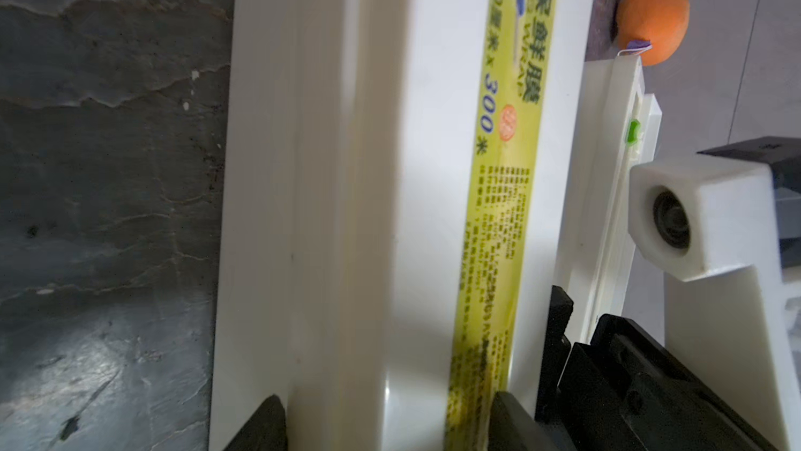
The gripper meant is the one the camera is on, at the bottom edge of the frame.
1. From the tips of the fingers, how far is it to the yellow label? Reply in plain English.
Around 9.2 centimeters, I'd say.
